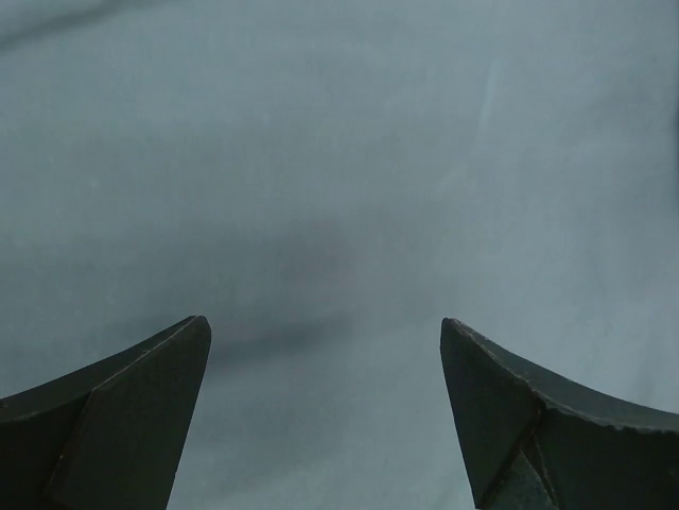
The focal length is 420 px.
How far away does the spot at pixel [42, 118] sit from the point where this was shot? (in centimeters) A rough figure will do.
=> 16 centimeters
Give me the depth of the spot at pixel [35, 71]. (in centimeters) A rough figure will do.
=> 15 centimeters
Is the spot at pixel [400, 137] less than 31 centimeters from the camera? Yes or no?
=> yes
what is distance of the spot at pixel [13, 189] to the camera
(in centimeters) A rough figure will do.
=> 16 centimeters
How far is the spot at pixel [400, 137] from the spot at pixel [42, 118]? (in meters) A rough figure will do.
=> 0.16 meters
